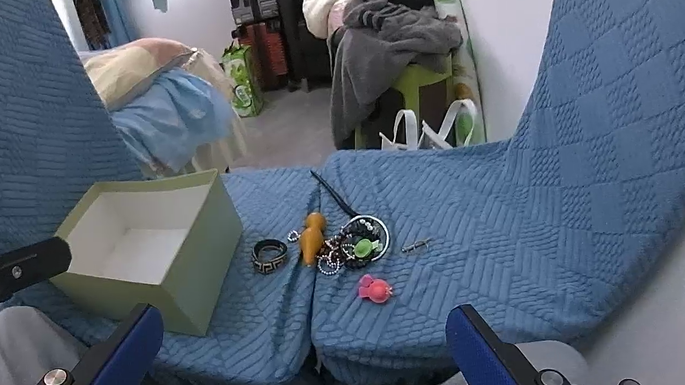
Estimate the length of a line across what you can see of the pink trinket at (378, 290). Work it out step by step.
Actual size ≈ 3.9 cm
Edge pixels: (358, 284), (391, 295)
Size in the image = √((391 - 358)² + (295 - 284)²) = 35 px
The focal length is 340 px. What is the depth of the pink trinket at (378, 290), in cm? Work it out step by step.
Depth = focal length · actual size / size in the image = 340 · 3.9 / 35 = 37.9 cm
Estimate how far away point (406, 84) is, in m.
0.814
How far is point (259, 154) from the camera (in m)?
1.421
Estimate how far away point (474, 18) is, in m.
0.811
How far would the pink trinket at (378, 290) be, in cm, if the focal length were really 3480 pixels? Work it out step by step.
Depth = focal length · actual size / size in the image = 3480 · 3.9 / 35 = 387.8 cm
